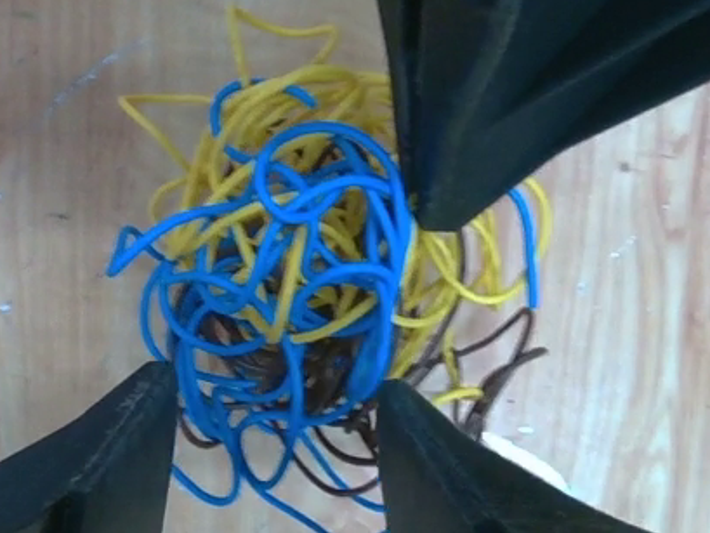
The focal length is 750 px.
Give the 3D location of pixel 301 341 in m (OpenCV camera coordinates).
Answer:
(-0.011, 0.015, 0.151)

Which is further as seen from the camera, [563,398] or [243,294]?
[563,398]

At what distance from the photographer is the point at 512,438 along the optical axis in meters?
0.212

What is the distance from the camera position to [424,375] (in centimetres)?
20.2

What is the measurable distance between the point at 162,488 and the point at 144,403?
0.024 meters

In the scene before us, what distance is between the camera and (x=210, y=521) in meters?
0.200

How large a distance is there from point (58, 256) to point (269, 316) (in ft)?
0.246

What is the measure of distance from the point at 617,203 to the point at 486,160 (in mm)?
97

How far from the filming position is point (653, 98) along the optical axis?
0.129 metres

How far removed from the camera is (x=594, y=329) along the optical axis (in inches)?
8.43

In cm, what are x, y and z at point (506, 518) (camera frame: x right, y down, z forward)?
(1.6, 2.6, 7.9)

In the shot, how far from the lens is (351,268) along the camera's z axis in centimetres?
14.9

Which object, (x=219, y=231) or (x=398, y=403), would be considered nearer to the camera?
(x=398, y=403)

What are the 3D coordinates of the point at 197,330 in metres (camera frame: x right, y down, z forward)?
(-0.034, 0.014, 0.158)

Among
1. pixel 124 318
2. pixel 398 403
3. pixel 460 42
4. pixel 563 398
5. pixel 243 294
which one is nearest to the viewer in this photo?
pixel 460 42

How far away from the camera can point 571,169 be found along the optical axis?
21.0cm

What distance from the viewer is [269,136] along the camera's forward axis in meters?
0.160

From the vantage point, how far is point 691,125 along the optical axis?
21.5 centimetres

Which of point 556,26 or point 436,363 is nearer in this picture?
point 556,26

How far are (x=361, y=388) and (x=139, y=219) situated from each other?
77 mm

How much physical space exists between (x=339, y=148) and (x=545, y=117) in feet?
0.139

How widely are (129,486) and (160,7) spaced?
0.437 ft

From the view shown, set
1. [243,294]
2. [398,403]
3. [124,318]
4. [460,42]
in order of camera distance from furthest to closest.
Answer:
[124,318] > [243,294] > [398,403] > [460,42]
